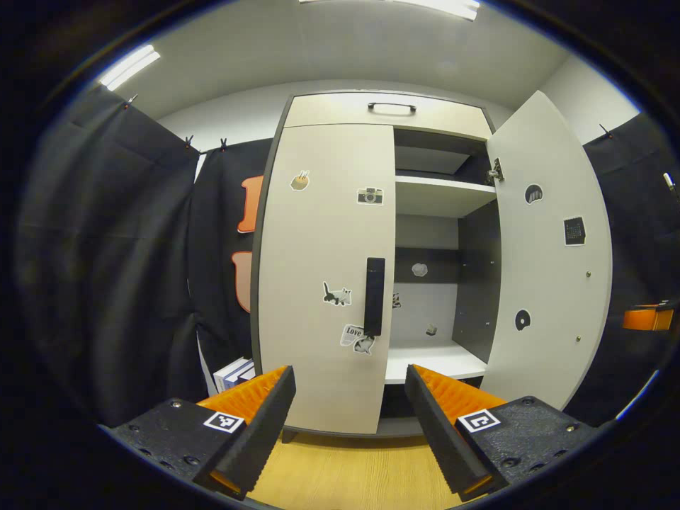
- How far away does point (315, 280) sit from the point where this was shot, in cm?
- around 39.7 cm
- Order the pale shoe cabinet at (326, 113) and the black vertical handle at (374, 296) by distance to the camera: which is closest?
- the black vertical handle
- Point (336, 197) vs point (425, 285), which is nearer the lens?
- point (336, 197)
